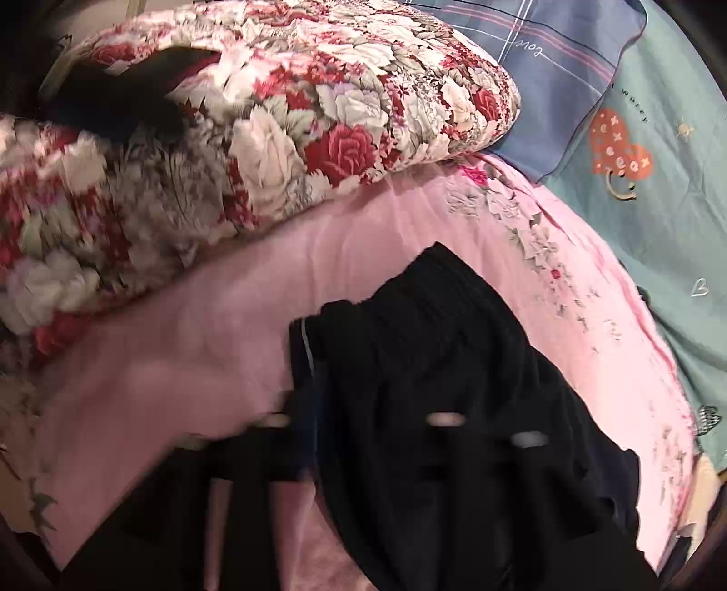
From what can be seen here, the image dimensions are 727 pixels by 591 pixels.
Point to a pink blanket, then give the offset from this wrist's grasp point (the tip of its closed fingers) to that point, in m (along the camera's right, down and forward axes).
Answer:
(181, 364), offset (-0.107, 0.004, 0.009)

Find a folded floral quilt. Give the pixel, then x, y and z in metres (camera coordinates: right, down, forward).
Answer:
[318, 119], at (-0.031, -0.131, 0.176)

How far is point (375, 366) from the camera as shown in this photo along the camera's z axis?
0.137 meters

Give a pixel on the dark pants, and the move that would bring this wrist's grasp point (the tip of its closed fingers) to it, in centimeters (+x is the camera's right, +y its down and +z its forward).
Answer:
(431, 364), offset (3.8, 0.1, 1.7)

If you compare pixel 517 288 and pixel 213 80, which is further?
pixel 517 288

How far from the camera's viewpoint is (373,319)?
0.151 meters

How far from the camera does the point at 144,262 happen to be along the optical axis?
13.2 centimetres

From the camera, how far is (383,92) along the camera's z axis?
0.208 m

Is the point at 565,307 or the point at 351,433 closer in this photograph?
the point at 351,433

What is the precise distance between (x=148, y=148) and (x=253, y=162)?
69 mm

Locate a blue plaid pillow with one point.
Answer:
[567,59]

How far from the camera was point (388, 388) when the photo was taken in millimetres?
133

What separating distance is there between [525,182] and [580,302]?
9.19 inches

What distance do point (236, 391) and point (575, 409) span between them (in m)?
0.229

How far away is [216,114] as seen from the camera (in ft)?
0.408

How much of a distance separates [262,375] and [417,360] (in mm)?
88

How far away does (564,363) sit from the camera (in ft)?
0.753

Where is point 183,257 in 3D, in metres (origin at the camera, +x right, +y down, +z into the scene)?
(-0.121, -0.026, 0.163)

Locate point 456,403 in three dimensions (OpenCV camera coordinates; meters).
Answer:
(0.053, 0.058, 0.139)

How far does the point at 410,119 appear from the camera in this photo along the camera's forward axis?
9.22 inches
